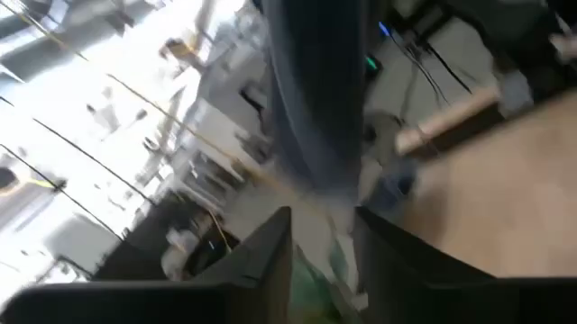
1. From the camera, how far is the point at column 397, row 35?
1.010 m
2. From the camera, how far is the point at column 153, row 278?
2.587 m
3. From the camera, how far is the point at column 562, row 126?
0.438 m
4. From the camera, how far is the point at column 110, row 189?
3.238 m
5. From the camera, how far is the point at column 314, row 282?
0.380 m
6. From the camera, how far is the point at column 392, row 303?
0.071 m
